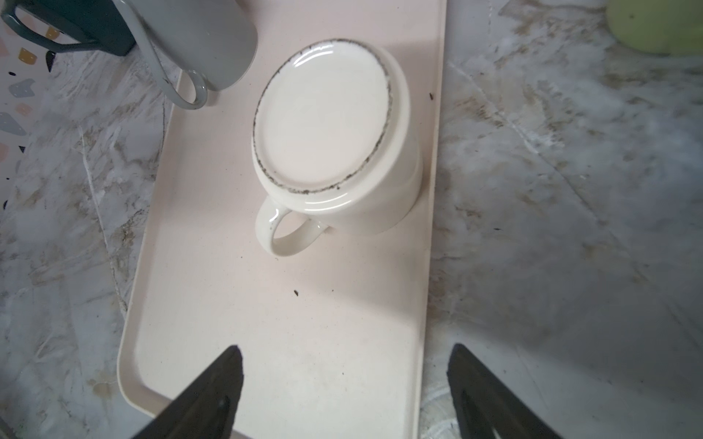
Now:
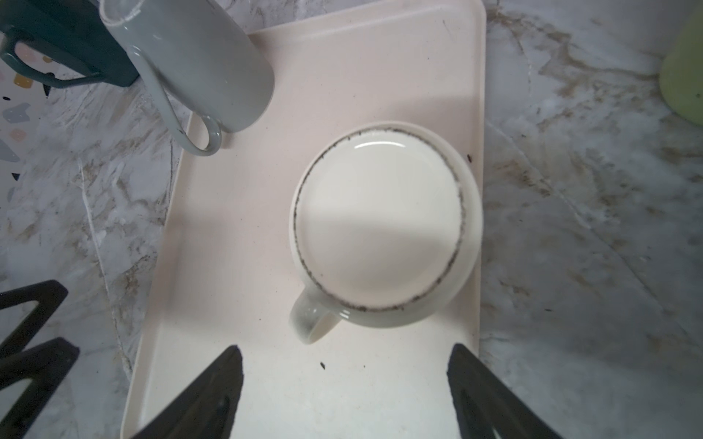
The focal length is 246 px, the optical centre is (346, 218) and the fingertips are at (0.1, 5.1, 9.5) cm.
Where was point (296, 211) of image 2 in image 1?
[255, 121]
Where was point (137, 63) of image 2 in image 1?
[124, 12]
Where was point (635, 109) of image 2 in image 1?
[584, 41]
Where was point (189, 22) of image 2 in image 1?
out of view
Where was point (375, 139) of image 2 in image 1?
[322, 50]
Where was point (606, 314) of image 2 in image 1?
[547, 229]
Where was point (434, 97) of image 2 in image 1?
[401, 42]
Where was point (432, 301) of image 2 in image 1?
[362, 177]
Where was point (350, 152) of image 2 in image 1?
[302, 64]
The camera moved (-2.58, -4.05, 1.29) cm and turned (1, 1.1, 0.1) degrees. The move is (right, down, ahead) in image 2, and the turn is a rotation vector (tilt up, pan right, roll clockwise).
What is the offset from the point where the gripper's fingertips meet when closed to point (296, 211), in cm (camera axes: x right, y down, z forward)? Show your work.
Match in image 1: (255, 121)
Lens distortion: small, but non-square pixels can throw off triangulation
Depth: about 11.1 cm
Right of the camera = (x - centre x) * depth / focal length = (296 - 346) * 11.1 / 246 = -2.3 cm
Down from the camera = (y - centre y) * depth / focal length = (211 - 218) * 11.1 / 246 = -0.3 cm
From the fingertips = (right, down, depth) - fingertips = (-2.3, -0.3, 11.1) - (0.1, 5.1, 9.5) = (-2.4, -5.4, 1.6) cm
Between the fingers? no
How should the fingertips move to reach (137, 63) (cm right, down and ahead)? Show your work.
Match in image 1: (124, 12)
Lens distortion: small, but non-square pixels can throw off triangulation
Depth: about 16.8 cm
Right of the camera: about -14.3 cm
Down from the camera: about -9.9 cm
From the fingertips = (right, down, depth) - fingertips = (-14.3, -9.9, 16.8) - (0.1, 5.1, 9.5) = (-14.4, -15.0, 7.3) cm
Between the fingers? no
